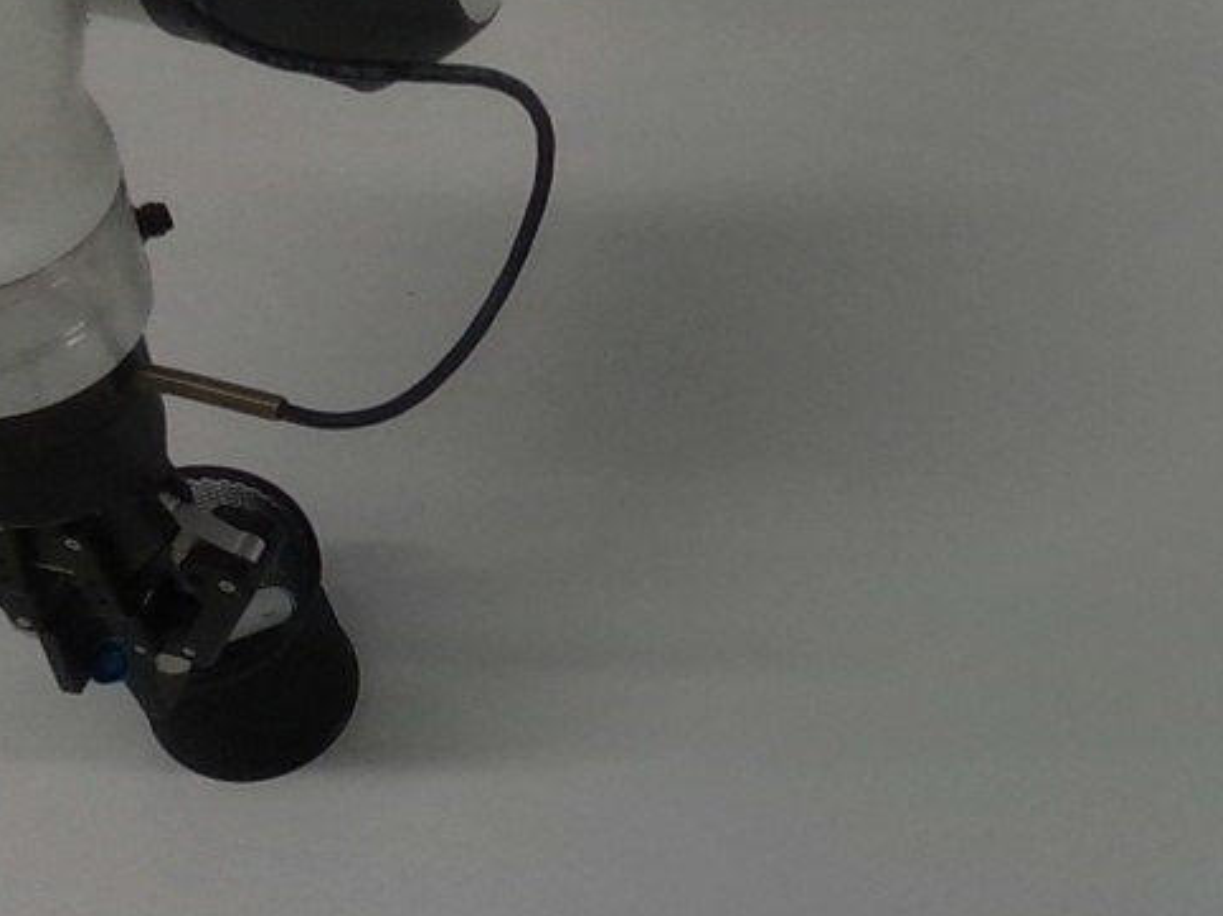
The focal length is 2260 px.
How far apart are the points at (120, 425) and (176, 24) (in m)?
0.117
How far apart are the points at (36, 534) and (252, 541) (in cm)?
6.7
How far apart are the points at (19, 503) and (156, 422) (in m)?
0.047
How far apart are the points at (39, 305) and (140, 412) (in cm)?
7.3
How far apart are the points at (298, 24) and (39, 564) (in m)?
0.235
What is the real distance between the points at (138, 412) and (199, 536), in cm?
5.1
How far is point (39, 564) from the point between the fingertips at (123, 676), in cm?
6.6
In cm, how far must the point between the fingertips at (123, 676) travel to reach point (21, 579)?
7.5
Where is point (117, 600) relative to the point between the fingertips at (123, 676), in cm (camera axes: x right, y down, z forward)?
2.4, -2.4, -7.3
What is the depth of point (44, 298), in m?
0.586
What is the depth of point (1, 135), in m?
0.542
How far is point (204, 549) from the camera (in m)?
0.699
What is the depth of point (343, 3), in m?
0.567
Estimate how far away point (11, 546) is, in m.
0.696
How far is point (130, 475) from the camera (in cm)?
66.5
